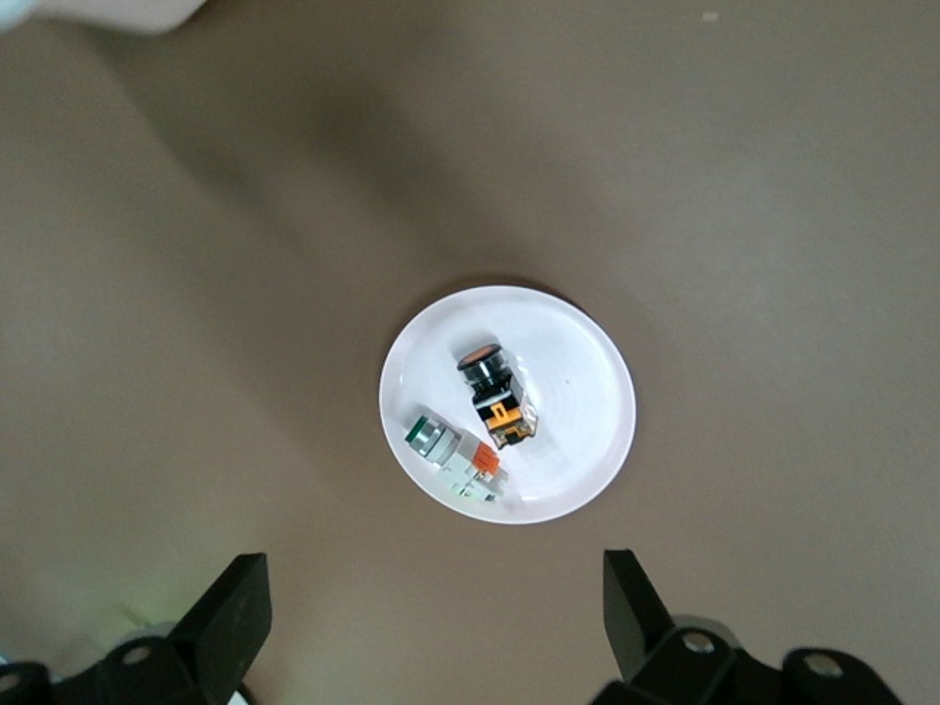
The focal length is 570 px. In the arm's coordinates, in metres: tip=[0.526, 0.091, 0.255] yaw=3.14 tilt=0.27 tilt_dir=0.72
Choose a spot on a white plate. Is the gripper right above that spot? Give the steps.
White plate: pixel (573, 373)
Going straight down, the gripper lands at: (525, 339)
Error right in the picture ≈ 0.034 m
Error up in the picture ≈ -0.024 m
Picture right, in the arm's axes = (cos(yaw), sin(yaw)) = (cos(3.14), sin(3.14)) = (-1.000, 0.002)
Picture up, in the arm's axes = (-sin(yaw), cos(yaw)) = (-0.002, -1.000)
Move = error right × picture right + error up × picture up = 0.034 × (-1.000, 0.002) + (-0.024) × (-0.002, -1.000) = (-0.034, 0.024) m
Goal = tip + move = (0.526, 0.091) + (-0.034, 0.024) = (0.492, 0.115) m
Length of the move = √((-0.034)² + 0.024²) = 0.042 m
Lined up (within 0.02 m)? 0.042 ≥ 0.02, so no
